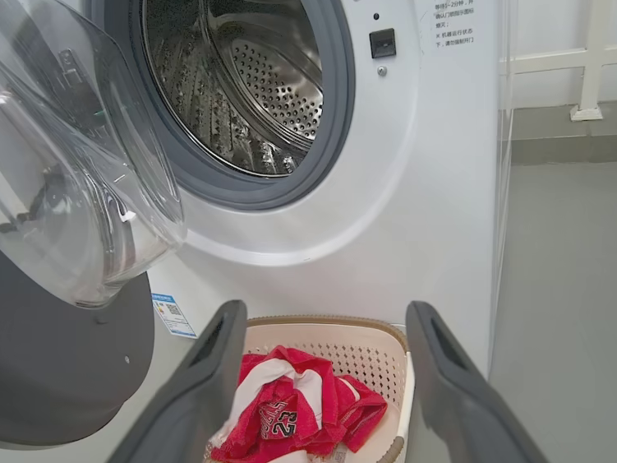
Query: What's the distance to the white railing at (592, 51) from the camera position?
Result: Around 106.5 cm
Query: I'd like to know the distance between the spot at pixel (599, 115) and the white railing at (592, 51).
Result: Around 16.7 cm
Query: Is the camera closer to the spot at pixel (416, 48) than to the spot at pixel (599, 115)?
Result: Yes
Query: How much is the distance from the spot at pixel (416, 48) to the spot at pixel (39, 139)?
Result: Around 30.3 cm
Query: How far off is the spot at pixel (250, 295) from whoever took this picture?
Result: Around 63.2 cm
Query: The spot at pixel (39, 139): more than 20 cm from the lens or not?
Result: Yes
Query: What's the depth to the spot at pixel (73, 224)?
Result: Around 28.6 cm
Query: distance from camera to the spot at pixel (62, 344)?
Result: Around 25.3 cm
